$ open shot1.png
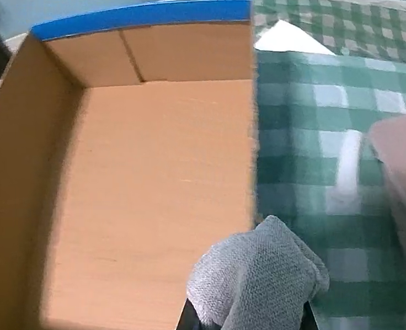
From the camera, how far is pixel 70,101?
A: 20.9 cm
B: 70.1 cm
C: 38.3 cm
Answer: C
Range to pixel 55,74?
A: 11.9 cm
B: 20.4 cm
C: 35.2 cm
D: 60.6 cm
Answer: C
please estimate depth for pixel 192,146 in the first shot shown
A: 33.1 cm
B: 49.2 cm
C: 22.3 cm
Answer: A
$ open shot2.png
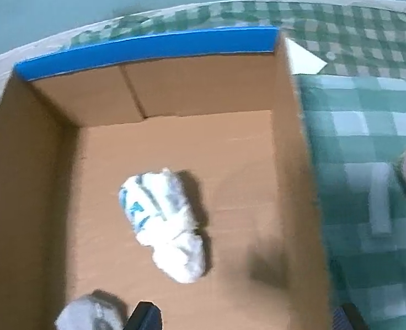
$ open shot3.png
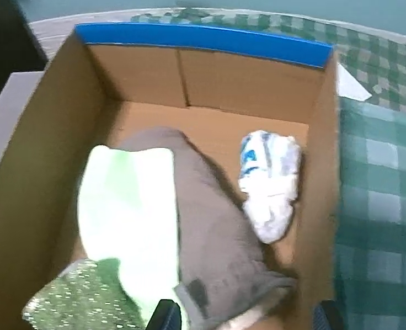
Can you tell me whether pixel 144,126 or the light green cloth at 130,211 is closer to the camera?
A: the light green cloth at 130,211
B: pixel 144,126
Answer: A
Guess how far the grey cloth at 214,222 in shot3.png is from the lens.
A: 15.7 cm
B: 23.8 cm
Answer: B
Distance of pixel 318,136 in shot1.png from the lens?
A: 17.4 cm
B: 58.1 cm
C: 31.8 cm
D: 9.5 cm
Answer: C
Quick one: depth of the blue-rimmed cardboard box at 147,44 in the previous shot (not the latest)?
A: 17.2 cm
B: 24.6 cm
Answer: B
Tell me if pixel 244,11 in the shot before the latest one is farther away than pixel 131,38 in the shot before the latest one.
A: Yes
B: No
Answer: A
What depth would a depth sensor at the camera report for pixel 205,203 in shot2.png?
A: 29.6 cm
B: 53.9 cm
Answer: A
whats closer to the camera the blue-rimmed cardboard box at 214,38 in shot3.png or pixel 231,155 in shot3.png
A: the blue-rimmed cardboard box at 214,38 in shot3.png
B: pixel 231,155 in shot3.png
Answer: A
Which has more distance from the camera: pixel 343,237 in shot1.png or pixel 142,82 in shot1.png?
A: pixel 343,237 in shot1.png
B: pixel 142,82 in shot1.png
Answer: B
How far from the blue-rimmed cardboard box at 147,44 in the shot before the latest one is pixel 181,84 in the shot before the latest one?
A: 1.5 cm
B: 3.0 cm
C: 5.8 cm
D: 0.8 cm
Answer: C
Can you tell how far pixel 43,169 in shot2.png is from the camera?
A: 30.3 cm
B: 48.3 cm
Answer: A
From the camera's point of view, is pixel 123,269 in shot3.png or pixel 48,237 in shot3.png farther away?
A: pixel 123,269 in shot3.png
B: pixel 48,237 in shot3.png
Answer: B
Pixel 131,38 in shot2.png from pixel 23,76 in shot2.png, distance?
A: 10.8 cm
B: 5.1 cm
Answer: A
